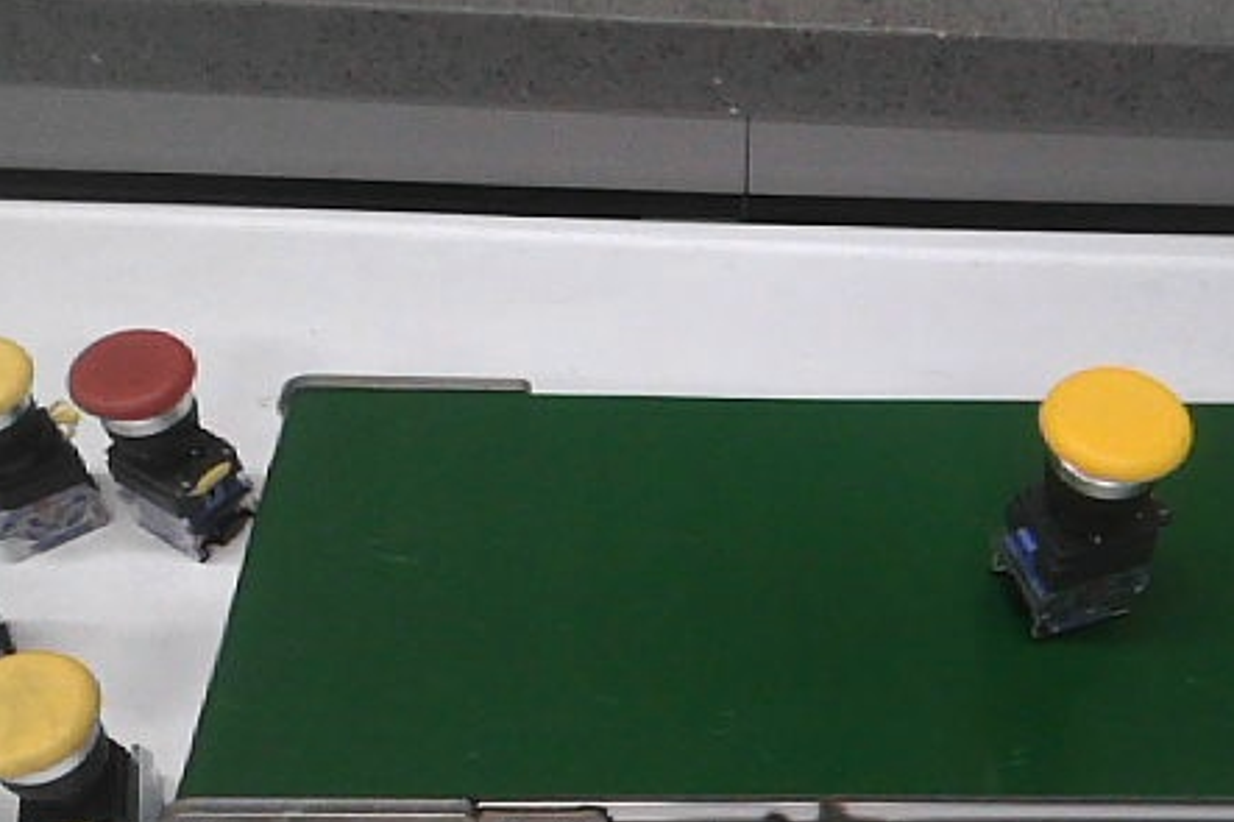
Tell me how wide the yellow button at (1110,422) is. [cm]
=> 3.7 cm.
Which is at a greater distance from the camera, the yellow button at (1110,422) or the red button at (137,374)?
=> The red button.
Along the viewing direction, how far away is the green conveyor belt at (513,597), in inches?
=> 15.5 in.
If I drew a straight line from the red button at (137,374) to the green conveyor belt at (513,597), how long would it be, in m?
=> 0.146 m.
